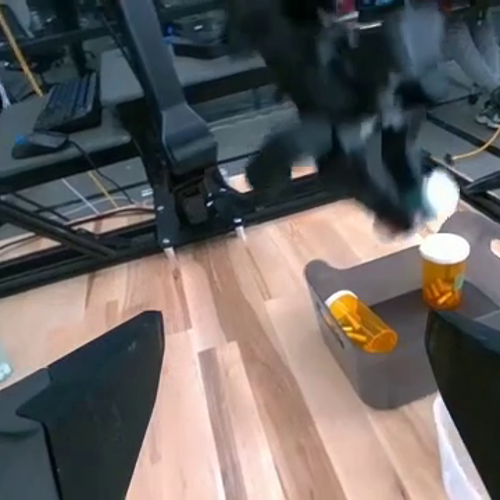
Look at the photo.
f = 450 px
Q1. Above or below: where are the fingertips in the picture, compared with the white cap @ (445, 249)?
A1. below

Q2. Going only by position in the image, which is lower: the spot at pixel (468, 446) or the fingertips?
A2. the spot at pixel (468, 446)

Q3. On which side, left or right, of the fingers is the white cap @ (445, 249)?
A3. right

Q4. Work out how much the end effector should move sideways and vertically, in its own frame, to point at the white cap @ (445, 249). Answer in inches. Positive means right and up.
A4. 6.9, -4.0

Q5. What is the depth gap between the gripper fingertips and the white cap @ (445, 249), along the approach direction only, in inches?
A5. 12.7

